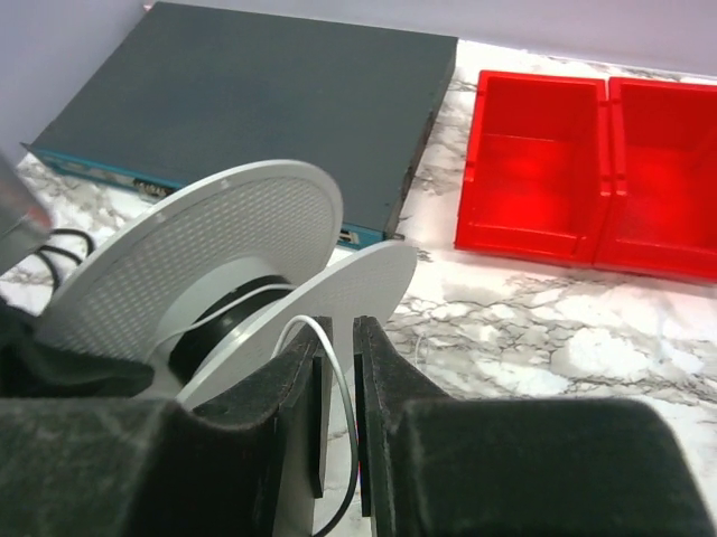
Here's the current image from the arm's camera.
To end up at the perforated flange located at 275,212, should the red tray located at 536,179 be nudged left or right?

left

For the red tray located at 536,179 to reach the perforated flange, which depth direction relative to the camera is needed: farther or closer?

closer

